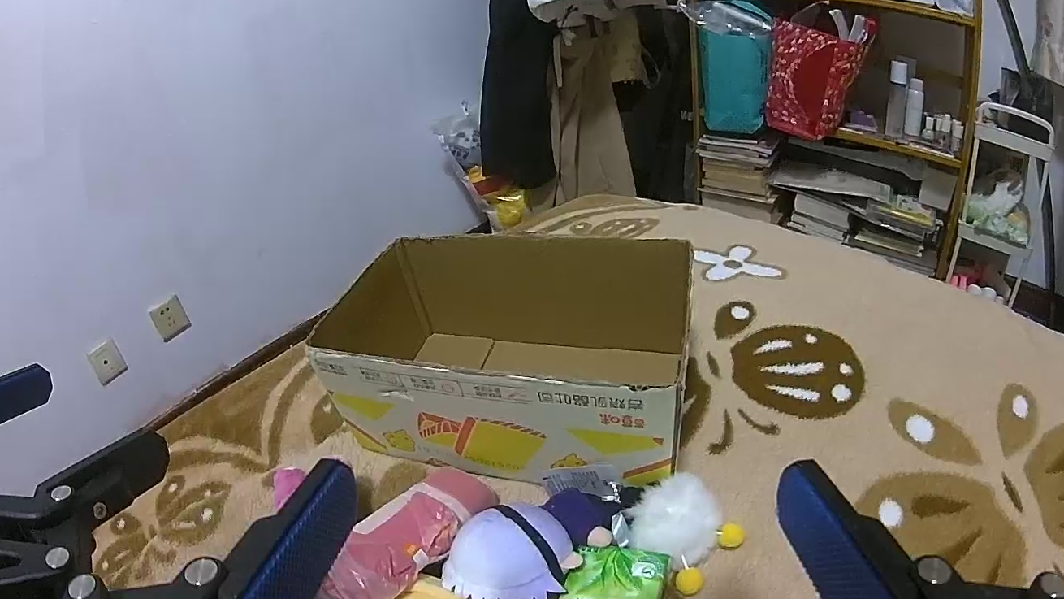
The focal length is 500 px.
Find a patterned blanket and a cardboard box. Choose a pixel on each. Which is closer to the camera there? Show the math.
Patterned blanket: at (981, 409), depth ≈ 31.3 cm
Cardboard box: at (516, 357), depth ≈ 43.2 cm
Comparison: 31.3 < 43.2
Answer: patterned blanket
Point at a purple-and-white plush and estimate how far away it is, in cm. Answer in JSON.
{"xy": [498, 566], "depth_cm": 23.4}
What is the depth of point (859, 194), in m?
1.02
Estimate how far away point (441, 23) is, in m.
1.16
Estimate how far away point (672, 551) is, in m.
0.25
